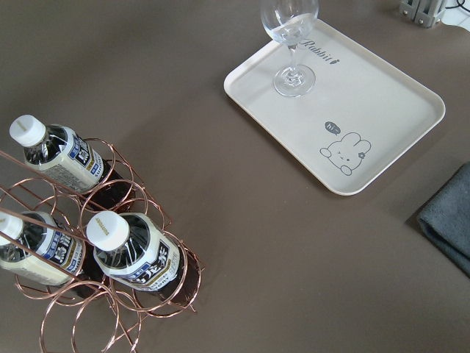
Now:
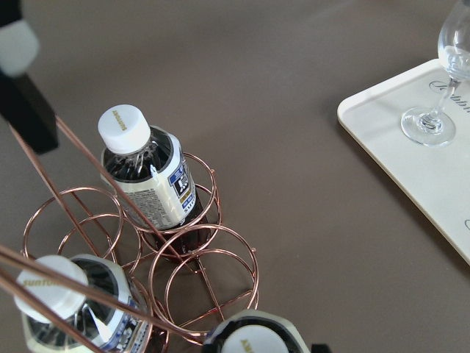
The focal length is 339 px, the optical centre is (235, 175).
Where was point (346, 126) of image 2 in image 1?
[232, 96]
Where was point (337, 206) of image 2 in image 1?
[230, 159]
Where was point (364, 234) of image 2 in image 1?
[250, 176]
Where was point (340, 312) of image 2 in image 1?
[235, 233]
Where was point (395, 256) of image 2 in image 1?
[271, 186]
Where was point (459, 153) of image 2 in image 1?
[318, 96]
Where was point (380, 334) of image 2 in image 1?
[262, 241]
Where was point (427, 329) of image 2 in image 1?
[294, 230]
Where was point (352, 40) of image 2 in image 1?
[236, 18]
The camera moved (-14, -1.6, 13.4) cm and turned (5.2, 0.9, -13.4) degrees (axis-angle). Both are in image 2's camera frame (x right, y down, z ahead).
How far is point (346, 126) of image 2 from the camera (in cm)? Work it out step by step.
Match in image 1: (232, 96)
Lens distortion: small
With the camera's turn undone = (232, 96) rotated by (-5.2, -0.9, 13.4) degrees = (241, 128)
Shift in x = 241 − 346 = -105 px
Pixels from centre = 241 − 235 = 6 px
Depth = (focal length × move right − pixels from centre × move ahead) ÷ shift = (339 × (-14) − 6 × 13.4) ÷ (-105) = (-4746 − 80.4) ÷ (-105) = -4826.4 ÷ (-105) = 46.0 cm
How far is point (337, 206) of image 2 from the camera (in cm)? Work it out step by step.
Match in image 1: (230, 159)
Lens distortion: small
With the camera's turn undone = (230, 159) rotated by (-5.2, -0.9, 13.4) degrees = (225, 188)
Shift in x = 225 − 337 = -112 px
Pixels from centre = 225 − 235 = -10 px
Depth = (focal length × move right − pixels from centre × move ahead) ÷ shift = (339 × (-14) − (-10) × 13.4) ÷ (-112) = (-4746 − (-134)) ÷ (-112) = -4612 ÷ (-112) = 41.2 cm
